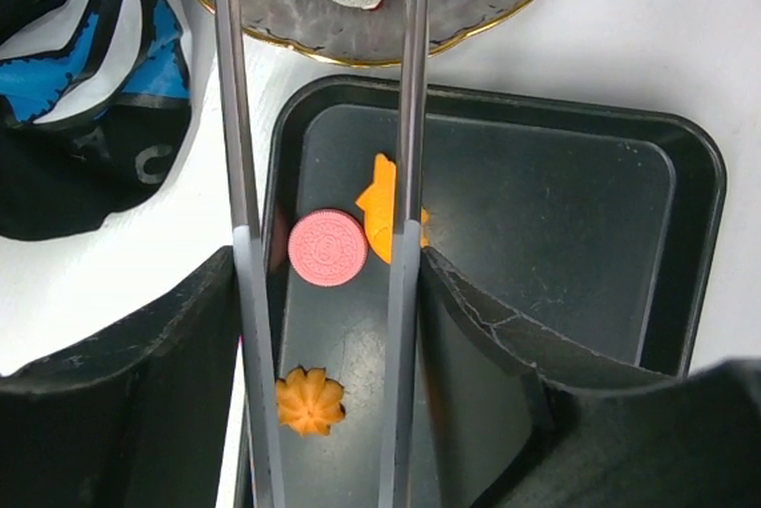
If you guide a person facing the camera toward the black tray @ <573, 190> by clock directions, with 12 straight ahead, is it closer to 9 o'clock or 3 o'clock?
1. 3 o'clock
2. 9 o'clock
2. 9 o'clock
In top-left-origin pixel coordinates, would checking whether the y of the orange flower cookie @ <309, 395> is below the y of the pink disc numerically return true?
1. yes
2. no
2. no
